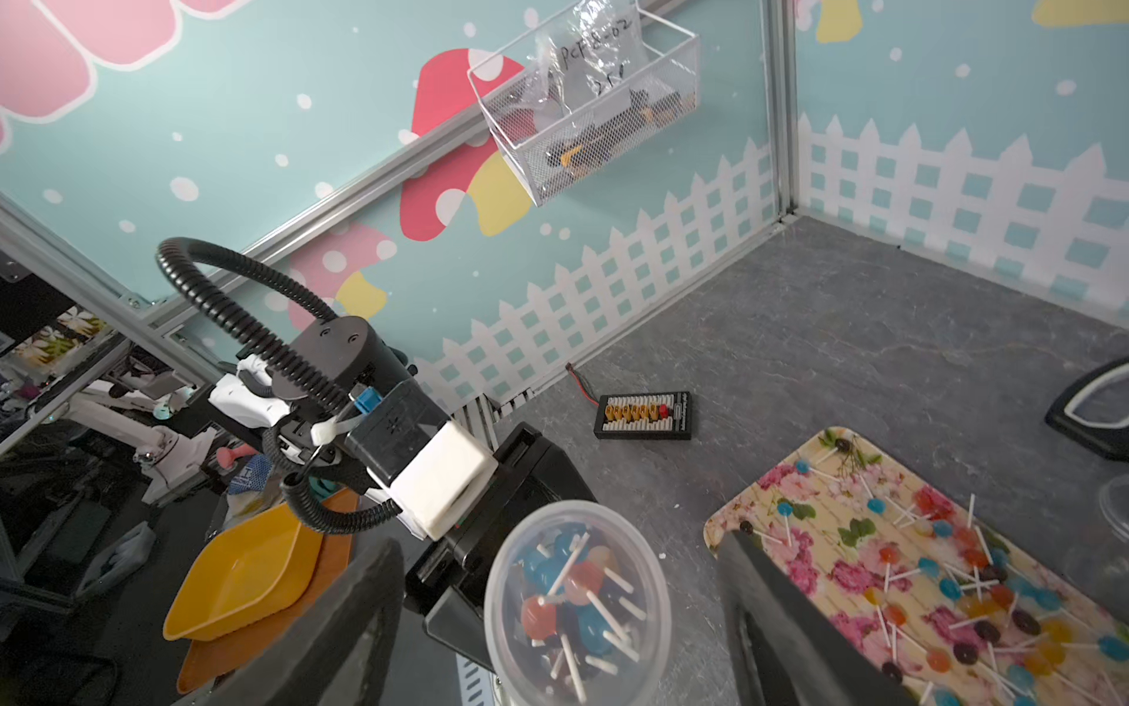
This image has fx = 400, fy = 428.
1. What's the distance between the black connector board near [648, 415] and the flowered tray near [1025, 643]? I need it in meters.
0.414 m
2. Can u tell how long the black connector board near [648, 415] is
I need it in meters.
0.151 m
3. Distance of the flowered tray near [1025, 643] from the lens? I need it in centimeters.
34.2 cm
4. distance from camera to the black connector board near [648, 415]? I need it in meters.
0.640 m
